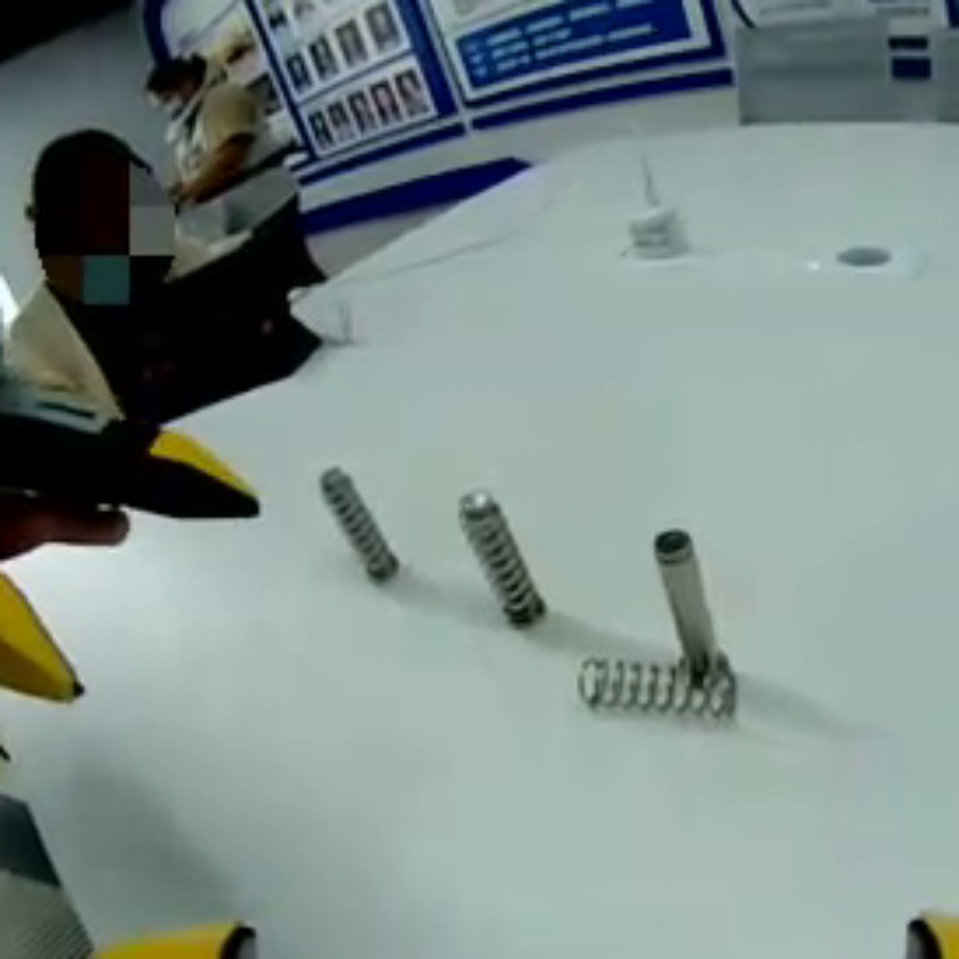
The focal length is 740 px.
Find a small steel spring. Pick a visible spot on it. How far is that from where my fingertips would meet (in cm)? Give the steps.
Where the fingertips would meet: at (605, 924), depth: about 12.5 cm
Small steel spring: at (614, 684), depth: about 25.1 cm
Forward = object depth - fingertip depth = 25.1 - 12.5 = 12.6 cm
Right of the fingertips: about 0.7 cm
Down from the fingertips: about -2.9 cm
Straight-line distance = sqrt(forward^2 + right^2 + down^2) = sqrt(12.6^2 + 0.7^2 + (-2.9)^2) = 12.9 cm
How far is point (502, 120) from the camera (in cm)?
249.1
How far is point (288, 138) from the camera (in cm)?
319.0
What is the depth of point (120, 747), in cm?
30.3
